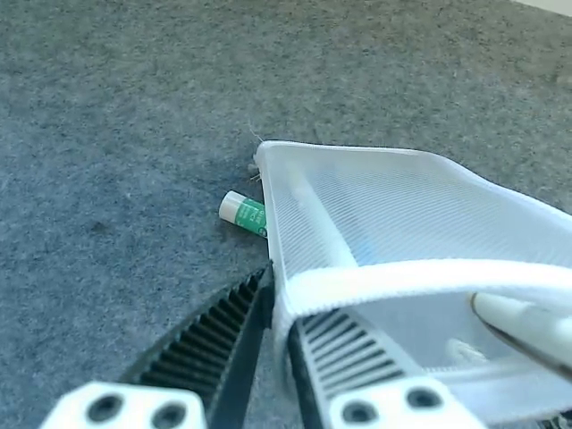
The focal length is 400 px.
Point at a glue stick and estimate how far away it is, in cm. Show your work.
Location: (239, 210)
Edge pixels: (241, 226), (252, 200)
Size in pixels = √((252 − 241)² + (226 − 200)²) = 28 px
Real size ≈ 1.9 cm
Depth = focal length × real size ÷ size in pixels = 400 × 1.9 ÷ 28 = 27.1 cm
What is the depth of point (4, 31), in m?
0.361
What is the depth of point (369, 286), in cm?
10.9
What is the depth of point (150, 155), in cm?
30.6
